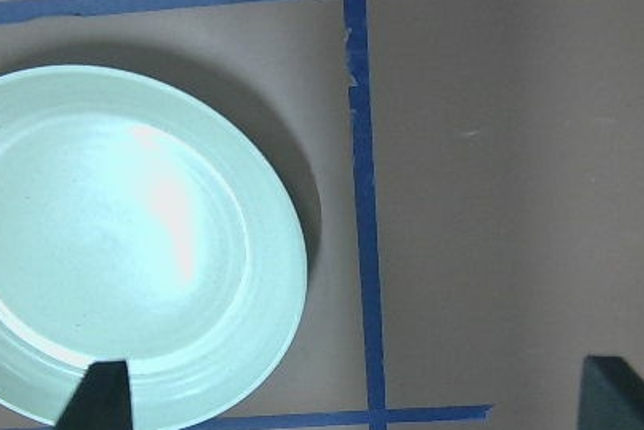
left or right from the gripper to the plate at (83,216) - left
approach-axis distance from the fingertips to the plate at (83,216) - 20.0 centimetres
